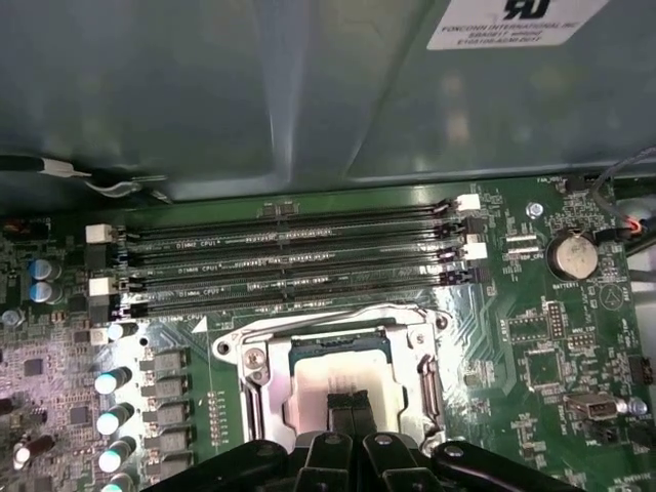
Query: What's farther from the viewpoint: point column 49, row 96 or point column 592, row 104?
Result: point column 592, row 104
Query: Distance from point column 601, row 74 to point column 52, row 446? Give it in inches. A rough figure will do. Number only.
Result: 9
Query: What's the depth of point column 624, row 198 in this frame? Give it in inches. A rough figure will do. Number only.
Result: 8
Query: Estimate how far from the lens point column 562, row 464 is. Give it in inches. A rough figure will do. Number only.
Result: 7
